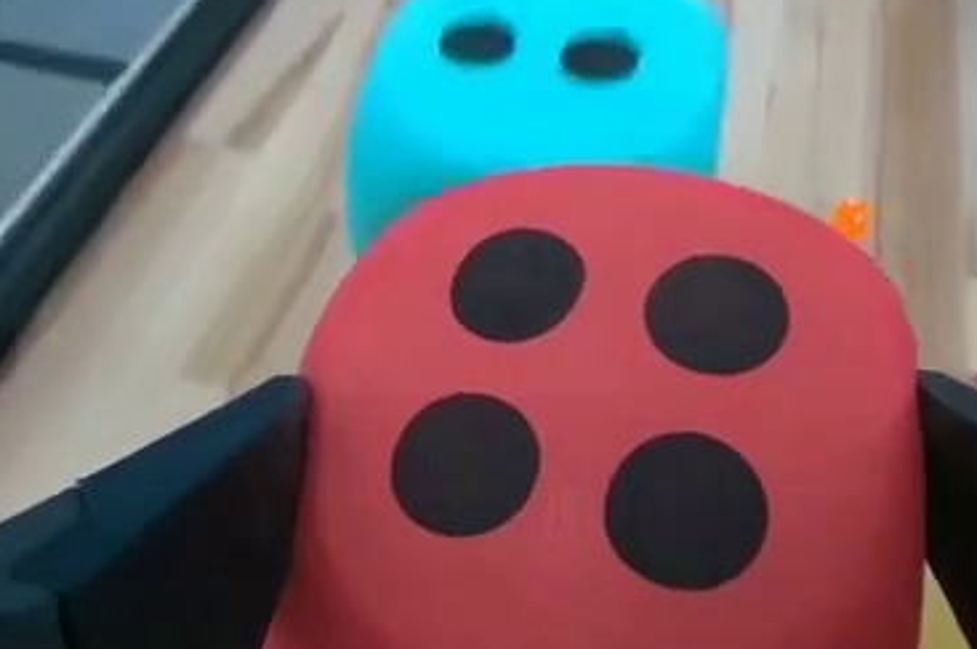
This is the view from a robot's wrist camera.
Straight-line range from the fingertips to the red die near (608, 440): 0.015 m.
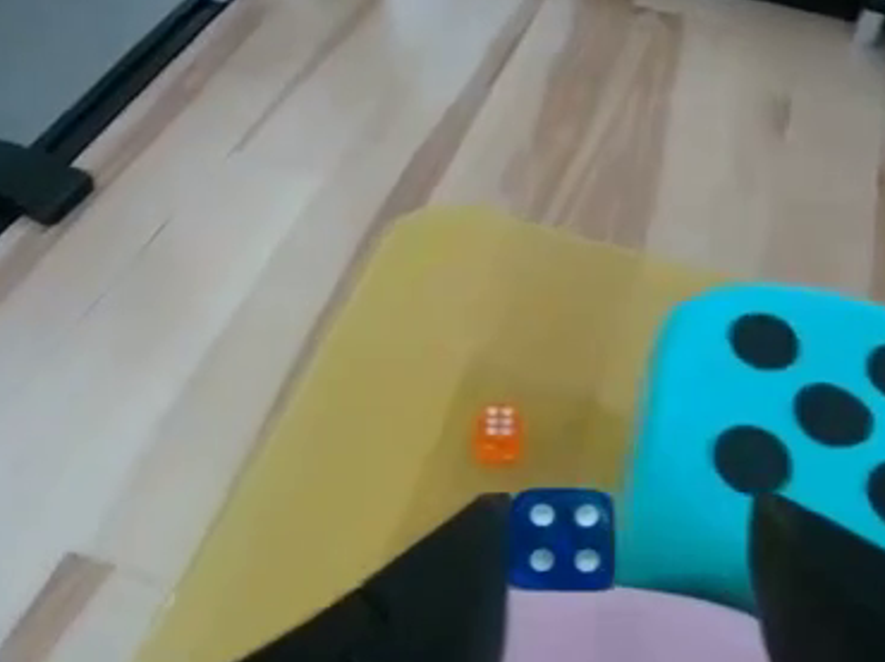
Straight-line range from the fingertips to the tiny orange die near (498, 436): 0.134 m.
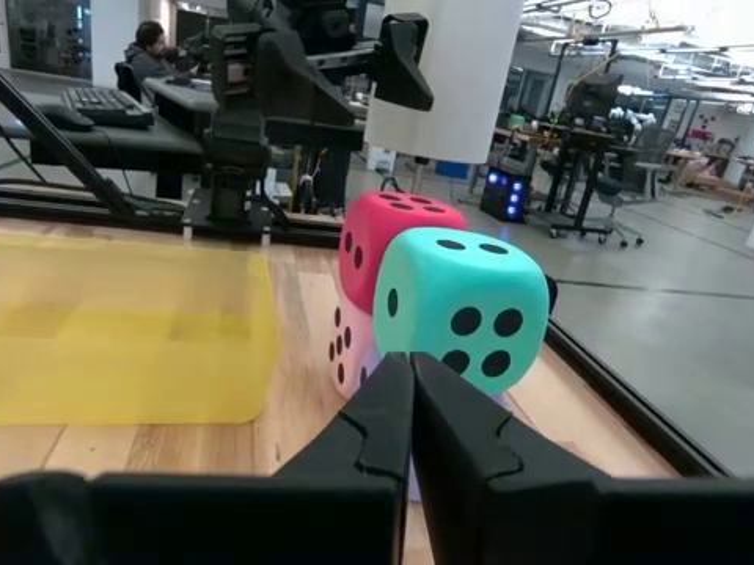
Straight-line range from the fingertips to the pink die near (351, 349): 0.272 m.
